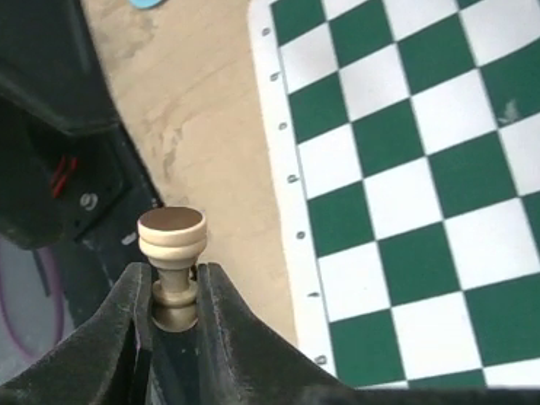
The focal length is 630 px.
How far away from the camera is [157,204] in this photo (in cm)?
45.0

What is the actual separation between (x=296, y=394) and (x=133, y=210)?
1.308 ft

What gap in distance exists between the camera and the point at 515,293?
307 mm

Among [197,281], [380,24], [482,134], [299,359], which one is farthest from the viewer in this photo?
[380,24]

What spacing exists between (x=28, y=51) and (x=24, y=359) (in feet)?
1.368

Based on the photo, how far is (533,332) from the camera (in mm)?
298

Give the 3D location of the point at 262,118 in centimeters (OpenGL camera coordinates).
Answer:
(-0.7, 5.5, -41.9)

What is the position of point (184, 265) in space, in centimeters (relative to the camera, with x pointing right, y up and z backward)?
(-1.9, -1.4, -13.9)

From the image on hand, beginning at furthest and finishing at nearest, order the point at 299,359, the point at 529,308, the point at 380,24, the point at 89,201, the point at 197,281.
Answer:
the point at 89,201 > the point at 380,24 > the point at 529,308 > the point at 197,281 > the point at 299,359

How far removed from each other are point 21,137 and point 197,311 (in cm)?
9.8

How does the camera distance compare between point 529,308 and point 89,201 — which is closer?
point 529,308

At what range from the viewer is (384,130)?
14.42 inches

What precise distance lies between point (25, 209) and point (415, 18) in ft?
0.878

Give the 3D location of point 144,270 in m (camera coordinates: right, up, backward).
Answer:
(-0.027, -0.014, -0.133)

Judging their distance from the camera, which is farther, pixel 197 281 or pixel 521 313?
pixel 521 313

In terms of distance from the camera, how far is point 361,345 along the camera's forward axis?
1.117 ft

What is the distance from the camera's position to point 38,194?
7.38 inches

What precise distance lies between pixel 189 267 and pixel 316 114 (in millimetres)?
267

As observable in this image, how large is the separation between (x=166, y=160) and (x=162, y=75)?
7.5cm

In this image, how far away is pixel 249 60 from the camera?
44.0 cm

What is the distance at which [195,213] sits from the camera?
14.0cm

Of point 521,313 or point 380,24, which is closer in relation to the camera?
point 521,313

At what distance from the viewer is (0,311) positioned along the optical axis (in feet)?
1.695
